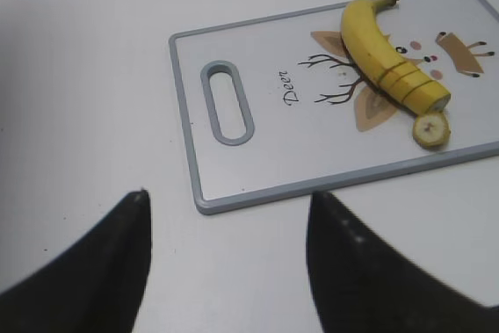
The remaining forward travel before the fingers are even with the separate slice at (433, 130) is 24 cm.
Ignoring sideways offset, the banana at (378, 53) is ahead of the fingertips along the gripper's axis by 30 cm.
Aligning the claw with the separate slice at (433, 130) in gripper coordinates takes 18 cm right and 8 cm down.
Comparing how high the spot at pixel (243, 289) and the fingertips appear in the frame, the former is lower.
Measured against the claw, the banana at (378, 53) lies right.
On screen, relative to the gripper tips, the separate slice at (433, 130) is higher.
